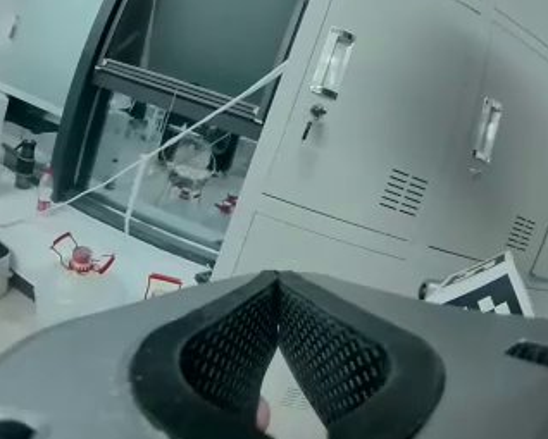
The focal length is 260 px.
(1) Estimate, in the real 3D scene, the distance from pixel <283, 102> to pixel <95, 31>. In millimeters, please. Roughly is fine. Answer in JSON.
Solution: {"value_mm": 1175}
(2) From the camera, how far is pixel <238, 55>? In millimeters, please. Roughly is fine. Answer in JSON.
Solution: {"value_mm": 1029}
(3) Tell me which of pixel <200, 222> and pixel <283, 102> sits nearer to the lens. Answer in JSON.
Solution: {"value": "pixel <283, 102>"}
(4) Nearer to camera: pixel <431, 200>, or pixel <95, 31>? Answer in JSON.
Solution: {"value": "pixel <431, 200>"}
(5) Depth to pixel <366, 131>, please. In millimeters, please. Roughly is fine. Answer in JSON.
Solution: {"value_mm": 352}
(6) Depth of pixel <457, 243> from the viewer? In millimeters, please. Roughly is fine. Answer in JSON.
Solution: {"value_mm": 409}
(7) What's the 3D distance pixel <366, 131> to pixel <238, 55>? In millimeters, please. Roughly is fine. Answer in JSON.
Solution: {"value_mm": 970}
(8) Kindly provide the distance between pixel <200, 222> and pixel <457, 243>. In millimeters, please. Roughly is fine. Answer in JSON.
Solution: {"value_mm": 1451}
